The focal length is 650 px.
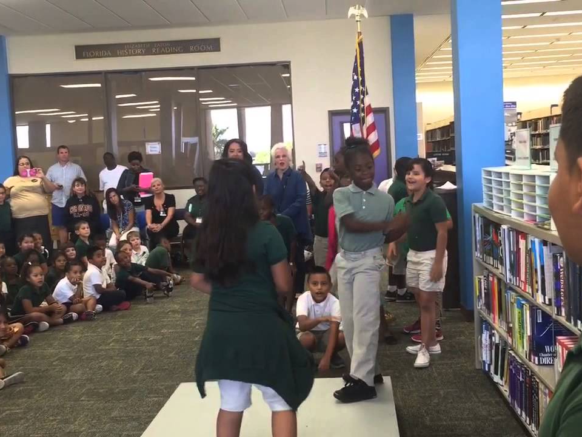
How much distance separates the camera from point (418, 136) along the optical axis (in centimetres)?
1023

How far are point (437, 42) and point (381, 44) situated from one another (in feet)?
9.78

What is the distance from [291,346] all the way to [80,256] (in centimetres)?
473

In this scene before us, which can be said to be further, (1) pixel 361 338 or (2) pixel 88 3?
(2) pixel 88 3

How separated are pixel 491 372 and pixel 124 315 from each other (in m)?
3.59

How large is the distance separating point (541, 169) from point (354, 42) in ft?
22.6

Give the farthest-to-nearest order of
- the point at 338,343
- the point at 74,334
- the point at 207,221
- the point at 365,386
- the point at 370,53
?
the point at 370,53 > the point at 74,334 > the point at 338,343 > the point at 365,386 > the point at 207,221

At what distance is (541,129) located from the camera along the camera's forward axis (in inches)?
606

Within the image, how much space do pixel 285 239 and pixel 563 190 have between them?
407 cm

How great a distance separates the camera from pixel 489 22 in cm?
528

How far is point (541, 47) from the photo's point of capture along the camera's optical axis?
548 inches

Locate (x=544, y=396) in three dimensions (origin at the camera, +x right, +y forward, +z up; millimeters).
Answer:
(1088, 2794, -765)

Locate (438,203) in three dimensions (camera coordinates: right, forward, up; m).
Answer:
(0.96, 4.25, 0.10)

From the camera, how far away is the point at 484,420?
3.27 meters

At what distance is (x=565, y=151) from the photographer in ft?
2.24

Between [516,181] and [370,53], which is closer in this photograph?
[516,181]

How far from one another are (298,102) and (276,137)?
0.64 metres

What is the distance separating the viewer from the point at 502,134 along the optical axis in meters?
5.31

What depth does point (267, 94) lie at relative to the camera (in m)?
10.1

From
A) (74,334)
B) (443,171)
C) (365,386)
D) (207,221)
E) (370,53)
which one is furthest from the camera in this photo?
(370,53)

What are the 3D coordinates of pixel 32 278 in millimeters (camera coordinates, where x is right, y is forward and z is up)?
(-2281, 5773, -527)

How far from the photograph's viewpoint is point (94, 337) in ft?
17.6
